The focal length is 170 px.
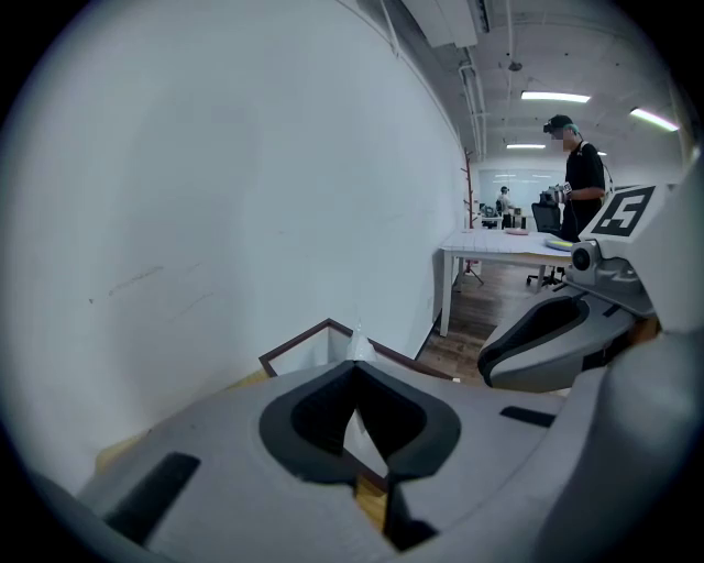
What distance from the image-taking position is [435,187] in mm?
922

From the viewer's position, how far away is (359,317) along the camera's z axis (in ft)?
1.616

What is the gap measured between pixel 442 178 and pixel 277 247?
1.360 meters

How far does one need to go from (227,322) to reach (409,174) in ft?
2.709

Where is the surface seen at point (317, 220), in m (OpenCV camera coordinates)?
(-0.073, -0.130, 0.340)

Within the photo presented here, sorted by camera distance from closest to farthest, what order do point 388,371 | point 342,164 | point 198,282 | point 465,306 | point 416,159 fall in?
point 388,371, point 198,282, point 342,164, point 416,159, point 465,306

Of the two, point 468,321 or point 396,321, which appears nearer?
point 396,321

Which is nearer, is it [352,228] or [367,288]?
[352,228]

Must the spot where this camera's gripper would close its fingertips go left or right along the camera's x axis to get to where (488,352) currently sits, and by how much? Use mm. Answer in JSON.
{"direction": "right", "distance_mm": 90}

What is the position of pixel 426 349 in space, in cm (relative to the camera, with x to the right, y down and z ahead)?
(54.3, 49.7, 110.0)

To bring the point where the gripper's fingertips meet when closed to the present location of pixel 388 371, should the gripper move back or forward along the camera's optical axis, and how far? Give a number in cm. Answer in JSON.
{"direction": "back", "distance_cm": 2.0}

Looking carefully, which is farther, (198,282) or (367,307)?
(367,307)

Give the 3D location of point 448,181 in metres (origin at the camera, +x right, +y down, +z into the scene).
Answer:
(0.848, -0.870, 1.211)

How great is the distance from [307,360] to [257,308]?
12.7 cm

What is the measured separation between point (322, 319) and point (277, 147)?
376 millimetres

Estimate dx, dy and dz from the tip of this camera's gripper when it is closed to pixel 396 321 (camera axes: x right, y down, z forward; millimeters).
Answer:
(188, 124, 588)

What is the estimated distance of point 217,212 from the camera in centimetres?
20.1

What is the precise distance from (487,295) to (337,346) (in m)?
2.082

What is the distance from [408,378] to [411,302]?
2.552ft

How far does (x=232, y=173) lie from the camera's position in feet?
0.670

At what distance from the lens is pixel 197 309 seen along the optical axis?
19.5cm

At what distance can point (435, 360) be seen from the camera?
3.283ft

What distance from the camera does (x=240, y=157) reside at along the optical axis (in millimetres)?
206

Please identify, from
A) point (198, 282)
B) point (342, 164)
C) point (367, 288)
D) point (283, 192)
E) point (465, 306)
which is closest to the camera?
point (198, 282)

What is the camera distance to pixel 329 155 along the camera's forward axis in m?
0.335

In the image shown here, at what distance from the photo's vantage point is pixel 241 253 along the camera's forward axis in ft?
0.784

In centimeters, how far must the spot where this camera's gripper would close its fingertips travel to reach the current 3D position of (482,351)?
9.1
